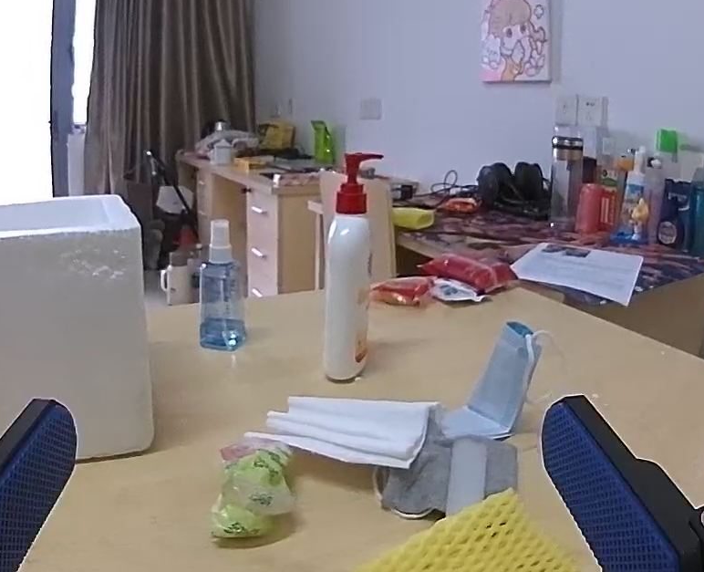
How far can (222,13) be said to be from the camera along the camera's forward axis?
341.7 cm

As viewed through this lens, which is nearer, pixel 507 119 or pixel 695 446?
pixel 695 446

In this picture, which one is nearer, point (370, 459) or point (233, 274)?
point (370, 459)

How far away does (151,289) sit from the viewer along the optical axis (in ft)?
9.969

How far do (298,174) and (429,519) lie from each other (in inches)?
70.06

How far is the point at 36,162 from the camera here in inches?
130.09

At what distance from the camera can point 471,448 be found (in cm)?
34.5

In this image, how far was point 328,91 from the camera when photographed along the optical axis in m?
2.652

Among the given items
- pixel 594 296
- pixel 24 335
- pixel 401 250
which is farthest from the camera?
pixel 401 250

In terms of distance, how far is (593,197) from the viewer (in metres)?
1.185

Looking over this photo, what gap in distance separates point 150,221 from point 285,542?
124.91 inches

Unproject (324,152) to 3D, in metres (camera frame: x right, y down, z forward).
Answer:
(-0.131, -0.639, 2.653)

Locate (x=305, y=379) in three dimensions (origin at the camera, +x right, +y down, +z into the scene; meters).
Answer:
(-0.041, 0.084, 0.502)

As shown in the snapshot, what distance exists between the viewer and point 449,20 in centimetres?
175.9

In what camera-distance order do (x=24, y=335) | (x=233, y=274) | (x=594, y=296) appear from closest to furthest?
(x=24, y=335)
(x=233, y=274)
(x=594, y=296)

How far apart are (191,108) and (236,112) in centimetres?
31.8

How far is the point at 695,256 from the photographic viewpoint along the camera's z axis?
99.9 cm

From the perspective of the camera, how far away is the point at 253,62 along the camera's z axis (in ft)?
11.765

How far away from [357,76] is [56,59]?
87.55 inches

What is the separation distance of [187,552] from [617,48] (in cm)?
139.8

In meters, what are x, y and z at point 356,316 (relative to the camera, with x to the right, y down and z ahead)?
(0.004, 0.026, 0.484)

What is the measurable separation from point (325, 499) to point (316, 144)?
2485 millimetres

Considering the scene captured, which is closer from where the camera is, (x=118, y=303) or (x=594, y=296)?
(x=118, y=303)
